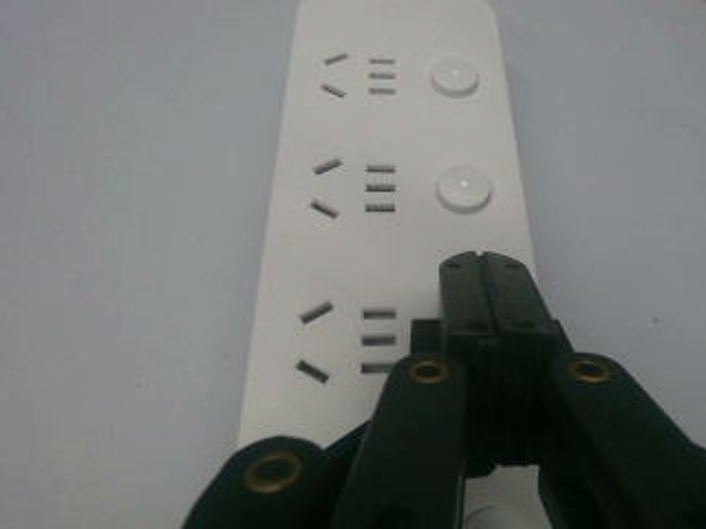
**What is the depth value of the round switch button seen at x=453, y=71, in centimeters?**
Roughly 14.7 cm

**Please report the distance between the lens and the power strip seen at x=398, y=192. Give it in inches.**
Roughly 5.0 in

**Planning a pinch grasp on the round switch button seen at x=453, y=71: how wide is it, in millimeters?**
Roughly 14 mm

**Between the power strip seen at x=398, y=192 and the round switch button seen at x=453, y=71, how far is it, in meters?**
Roughly 0.048 m

